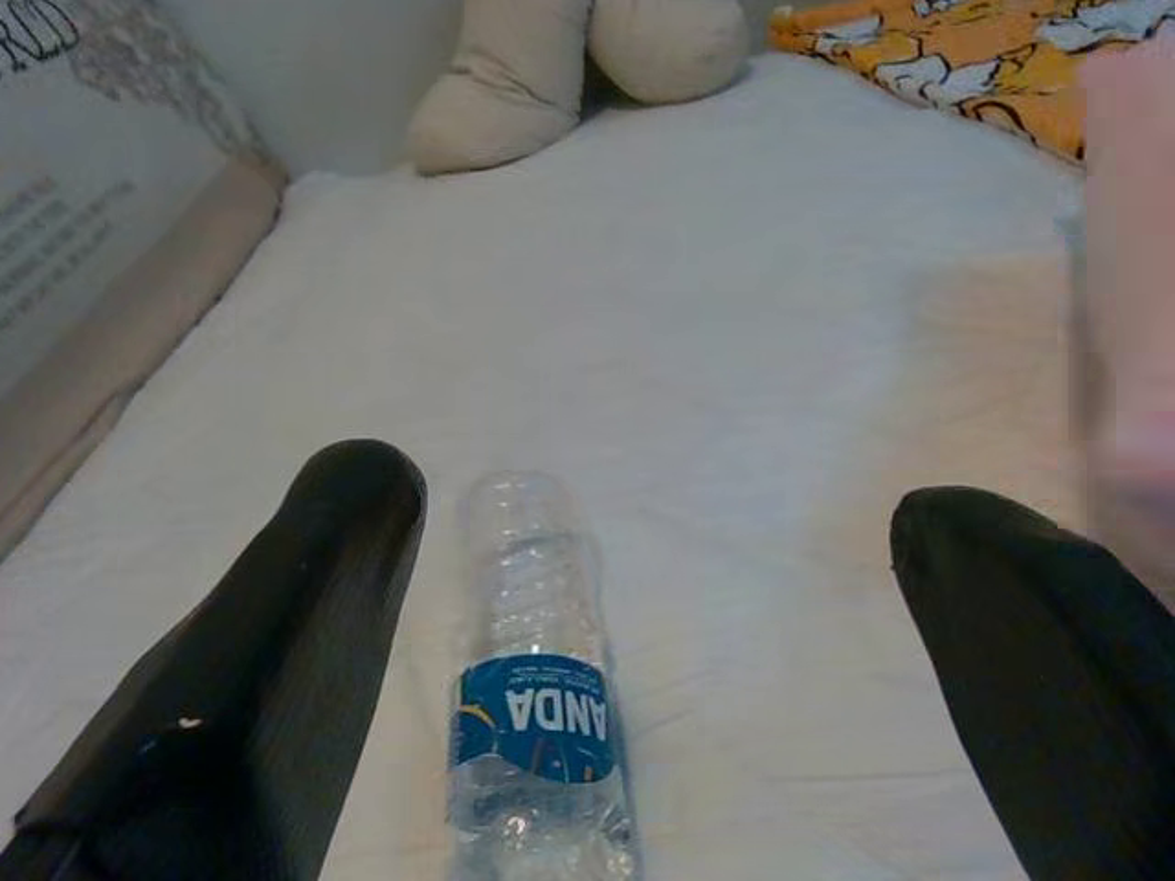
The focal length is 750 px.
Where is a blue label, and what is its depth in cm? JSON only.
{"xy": [533, 711], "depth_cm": 25.9}
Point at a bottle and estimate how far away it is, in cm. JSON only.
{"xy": [540, 812], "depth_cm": 25.4}
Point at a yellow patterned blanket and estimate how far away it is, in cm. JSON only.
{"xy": [997, 63], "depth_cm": 76.6}
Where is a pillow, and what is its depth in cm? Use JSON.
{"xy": [140, 184], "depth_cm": 81.5}
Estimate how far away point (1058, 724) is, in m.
0.071
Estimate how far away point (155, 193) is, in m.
0.830
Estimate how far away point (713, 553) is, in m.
0.359
